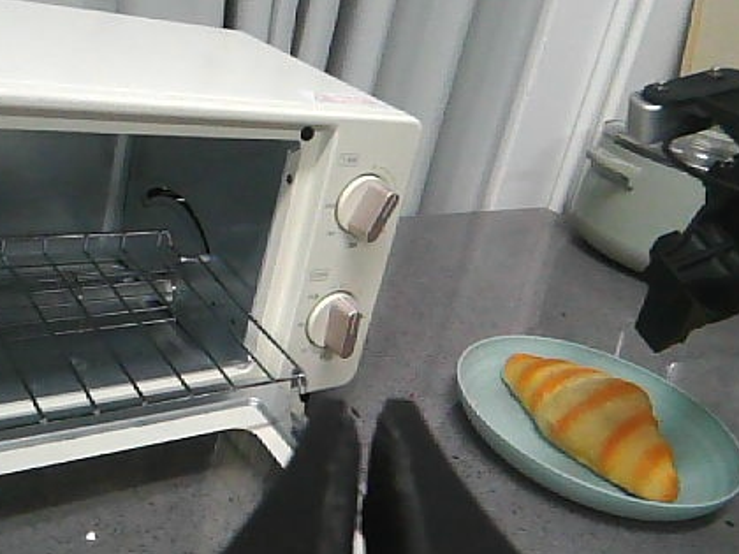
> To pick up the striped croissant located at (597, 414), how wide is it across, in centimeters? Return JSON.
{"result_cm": 6.3}
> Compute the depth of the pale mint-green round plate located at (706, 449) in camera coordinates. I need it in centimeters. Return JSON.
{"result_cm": 61.9}
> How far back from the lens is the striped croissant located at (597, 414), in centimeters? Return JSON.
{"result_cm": 56.7}
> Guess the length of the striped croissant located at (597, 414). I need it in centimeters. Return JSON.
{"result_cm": 14.3}
